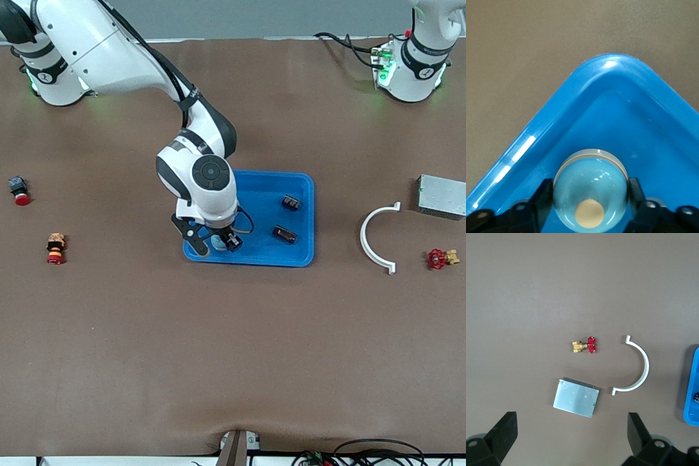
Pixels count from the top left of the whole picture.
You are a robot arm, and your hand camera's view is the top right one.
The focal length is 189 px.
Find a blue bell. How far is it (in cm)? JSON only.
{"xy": [590, 194], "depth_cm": 12.1}
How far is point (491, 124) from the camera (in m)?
0.16
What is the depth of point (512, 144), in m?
0.13
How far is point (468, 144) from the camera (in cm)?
16.5
